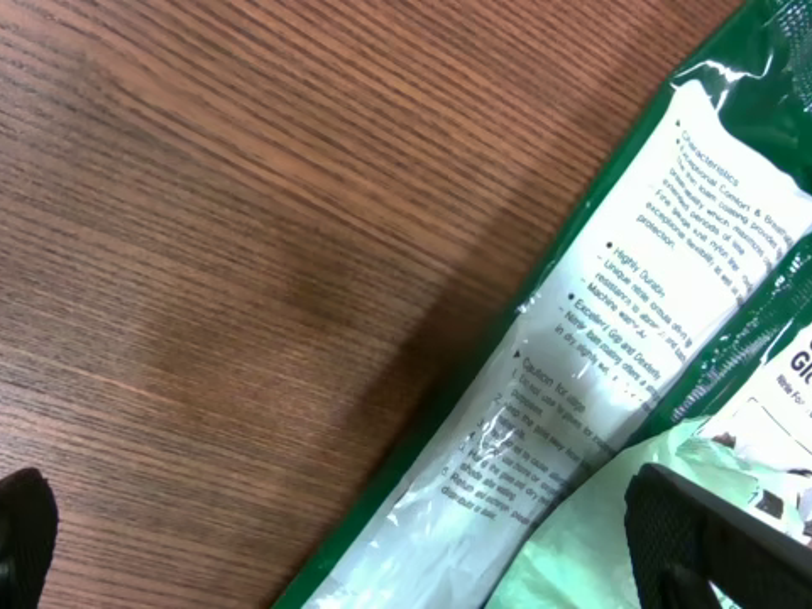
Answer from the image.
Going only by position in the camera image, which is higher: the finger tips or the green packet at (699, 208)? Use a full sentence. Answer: In the camera image, the green packet at (699, 208) appears higher than the finger tips.
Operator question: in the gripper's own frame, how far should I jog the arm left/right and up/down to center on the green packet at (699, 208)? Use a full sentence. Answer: Aligning the claw with the green packet at (699, 208) in the gripper's frame takes 9.3 centimeters to the right and 3.3 centimeters up.
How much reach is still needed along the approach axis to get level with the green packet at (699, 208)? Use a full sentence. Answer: For the fingertips to be even with the green packet at (699, 208), the arm must advance 6.9 centimeters.
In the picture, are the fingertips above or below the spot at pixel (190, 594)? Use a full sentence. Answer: In the picture, the fingertips are above the spot at pixel (190, 594).
